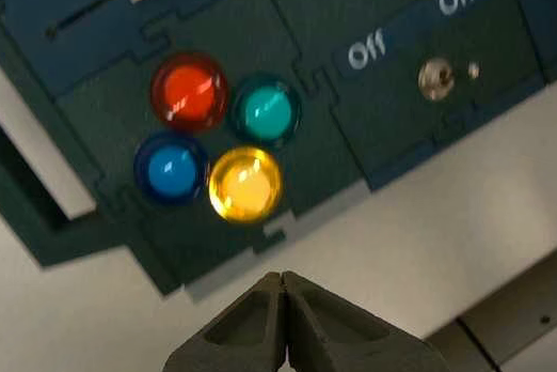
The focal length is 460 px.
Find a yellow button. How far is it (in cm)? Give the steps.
Pixel: (244, 176)
Opposite edges: (245, 146), (245, 221)
Size in the image = 221 - 146 = 75 px
Real size ≈ 3.3 cm
Depth = focal length * real size / size in the image = 460 * 3.3 / 75 = 20.2 cm
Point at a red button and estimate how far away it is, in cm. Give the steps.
Pixel: (188, 82)
Opposite edges: (189, 53), (189, 130)
Size in the image = 130 - 53 = 77 px
Real size ≈ 3.1 cm
Depth = focal length * real size / size in the image = 460 * 3.1 / 77 = 18.5 cm
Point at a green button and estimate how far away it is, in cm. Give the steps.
Pixel: (267, 105)
Opposite edges: (268, 86), (268, 140)
Size in the image = 140 - 86 = 54 px
Real size ≈ 2.2 cm
Depth = focal length * real size / size in the image = 460 * 2.2 / 54 = 18.7 cm
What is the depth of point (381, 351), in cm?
8.6
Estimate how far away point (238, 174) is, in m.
0.200
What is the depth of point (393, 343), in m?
0.089
